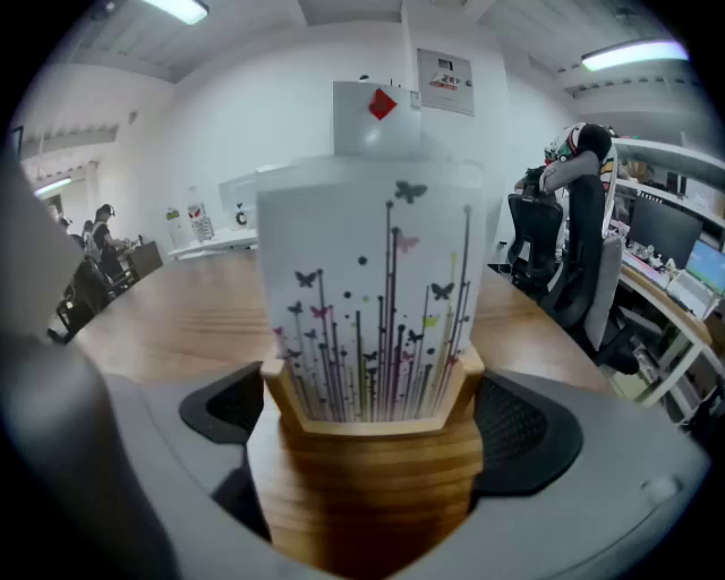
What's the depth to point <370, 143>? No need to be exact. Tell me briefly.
Point <370, 143> is at a depth of 780 mm.
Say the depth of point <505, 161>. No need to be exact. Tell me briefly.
Relative to the camera, point <505, 161> sits at a depth of 1091 mm.
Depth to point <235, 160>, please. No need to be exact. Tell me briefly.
The z-distance from the camera to point <235, 160> is 1175 mm.
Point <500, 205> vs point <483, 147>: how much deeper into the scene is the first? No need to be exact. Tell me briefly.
Point <500, 205> is more remote from the camera than point <483, 147> by 246 mm.
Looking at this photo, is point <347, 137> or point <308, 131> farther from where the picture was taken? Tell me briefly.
Comparing point <308, 131> and point <347, 137>, the more distant object is point <308, 131>.
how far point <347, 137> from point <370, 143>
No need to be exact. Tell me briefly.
The direct distance between point <347, 137> and point <370, 143> works out to 133 mm.
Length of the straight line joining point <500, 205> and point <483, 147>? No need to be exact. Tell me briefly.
A string stretched from point <500, 205> to point <483, 147> would measure 558 mm.
